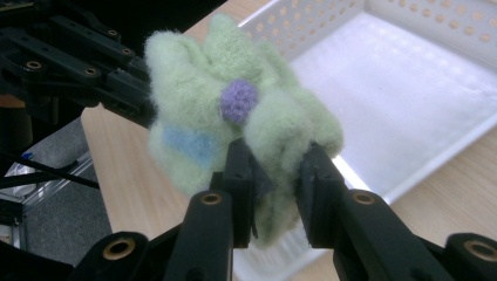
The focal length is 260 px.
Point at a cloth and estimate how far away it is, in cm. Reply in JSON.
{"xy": [235, 117], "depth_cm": 8.8}
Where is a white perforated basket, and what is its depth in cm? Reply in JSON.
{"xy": [423, 76], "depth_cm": 25.3}
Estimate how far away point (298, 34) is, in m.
0.296
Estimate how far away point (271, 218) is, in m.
0.092
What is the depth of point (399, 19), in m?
0.288
